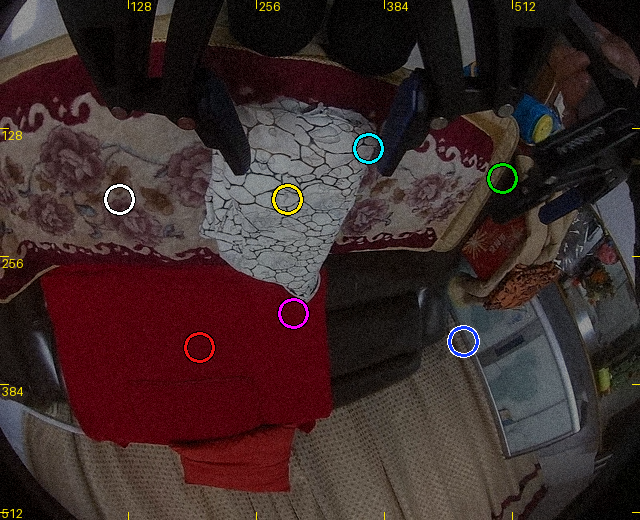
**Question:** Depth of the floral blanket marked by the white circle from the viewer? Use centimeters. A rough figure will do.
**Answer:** 31cm.

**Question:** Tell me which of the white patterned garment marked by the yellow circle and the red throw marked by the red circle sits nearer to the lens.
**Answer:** The white patterned garment.

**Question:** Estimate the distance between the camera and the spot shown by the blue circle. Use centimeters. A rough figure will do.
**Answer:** 107cm.

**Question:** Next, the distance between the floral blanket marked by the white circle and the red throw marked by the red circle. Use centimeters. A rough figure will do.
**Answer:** 41cm.

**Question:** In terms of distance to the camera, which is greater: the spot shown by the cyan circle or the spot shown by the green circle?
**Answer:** The spot shown by the green circle.

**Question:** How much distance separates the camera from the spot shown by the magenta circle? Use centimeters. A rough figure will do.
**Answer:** 64cm.

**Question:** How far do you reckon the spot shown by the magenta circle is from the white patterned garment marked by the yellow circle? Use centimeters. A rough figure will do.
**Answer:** 39cm.

